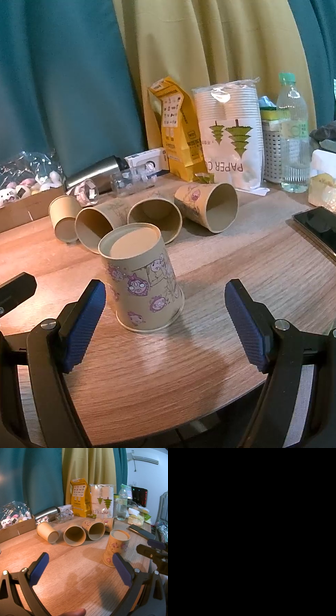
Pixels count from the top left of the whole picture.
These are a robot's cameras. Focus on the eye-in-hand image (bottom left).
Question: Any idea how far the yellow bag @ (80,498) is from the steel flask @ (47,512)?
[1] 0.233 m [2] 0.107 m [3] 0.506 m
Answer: [1] 0.233 m

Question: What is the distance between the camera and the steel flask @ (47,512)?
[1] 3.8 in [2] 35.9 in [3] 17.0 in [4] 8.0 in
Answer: [3] 17.0 in

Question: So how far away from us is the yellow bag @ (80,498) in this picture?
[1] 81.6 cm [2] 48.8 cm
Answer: [2] 48.8 cm

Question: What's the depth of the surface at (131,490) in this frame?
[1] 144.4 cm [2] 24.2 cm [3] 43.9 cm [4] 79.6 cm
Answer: [1] 144.4 cm

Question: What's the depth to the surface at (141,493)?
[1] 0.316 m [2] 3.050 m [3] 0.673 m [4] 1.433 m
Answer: [4] 1.433 m

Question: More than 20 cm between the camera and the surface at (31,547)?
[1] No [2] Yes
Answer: [2] Yes

